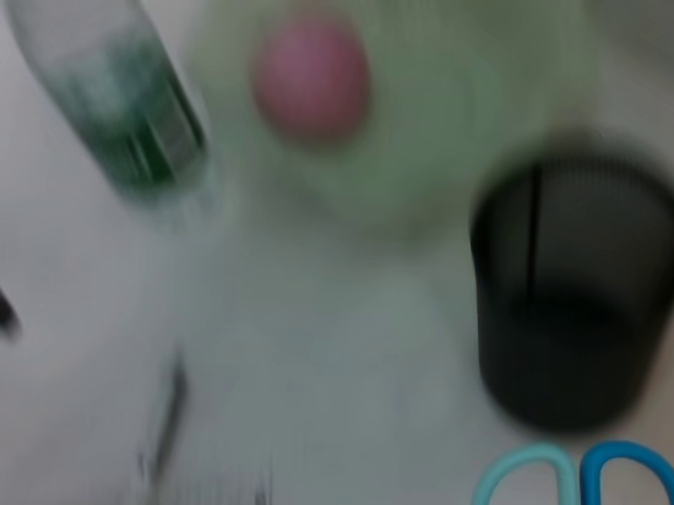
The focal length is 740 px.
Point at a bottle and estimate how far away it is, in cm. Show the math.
Location: (96, 54)
Endpoints: (70, 122), (174, 70)
Size in pixels = √((174 - 70)² + (122 - 70)²) = 116 px
Physical size ≈ 5.6 cm
Distance from the camera = focal length × physical size / size in pixels = 740 × 5.6 / 116 = 35.7 cm
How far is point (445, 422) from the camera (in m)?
0.376
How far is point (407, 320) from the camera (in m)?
0.410
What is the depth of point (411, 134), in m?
0.474
